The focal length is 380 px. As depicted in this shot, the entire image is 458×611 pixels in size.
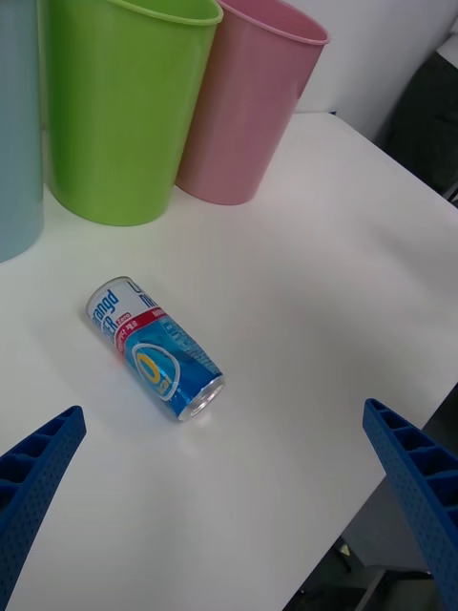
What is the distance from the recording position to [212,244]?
48.3 centimetres

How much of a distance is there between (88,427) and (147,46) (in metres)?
0.31

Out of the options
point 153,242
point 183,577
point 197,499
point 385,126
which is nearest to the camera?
point 183,577

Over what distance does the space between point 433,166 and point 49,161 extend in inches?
41.21

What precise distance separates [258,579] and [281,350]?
0.681 feet

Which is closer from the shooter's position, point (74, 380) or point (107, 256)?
point (74, 380)

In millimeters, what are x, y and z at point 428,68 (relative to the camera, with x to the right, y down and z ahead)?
(521, -619, 961)

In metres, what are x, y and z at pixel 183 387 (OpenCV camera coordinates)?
(-0.035, 0.063, 0.296)

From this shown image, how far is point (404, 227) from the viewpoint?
679mm

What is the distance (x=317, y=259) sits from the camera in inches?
20.96

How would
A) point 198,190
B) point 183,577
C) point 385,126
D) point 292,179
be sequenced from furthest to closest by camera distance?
point 385,126
point 292,179
point 198,190
point 183,577

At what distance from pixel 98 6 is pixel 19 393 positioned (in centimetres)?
30.3

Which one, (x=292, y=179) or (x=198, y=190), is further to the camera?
(x=292, y=179)

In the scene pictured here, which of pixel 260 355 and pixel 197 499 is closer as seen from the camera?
pixel 197 499

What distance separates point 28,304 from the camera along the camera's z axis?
1.146ft

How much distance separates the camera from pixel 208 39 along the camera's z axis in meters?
0.33

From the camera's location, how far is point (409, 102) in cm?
102.3

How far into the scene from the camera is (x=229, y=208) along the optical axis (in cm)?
54.4

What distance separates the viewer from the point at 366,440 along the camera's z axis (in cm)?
37.5

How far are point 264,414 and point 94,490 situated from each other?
0.522 feet

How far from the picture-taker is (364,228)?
2.065 ft

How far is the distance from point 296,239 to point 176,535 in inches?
16.01

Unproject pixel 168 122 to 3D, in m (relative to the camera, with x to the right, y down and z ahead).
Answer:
(-0.059, -0.183, 0.370)
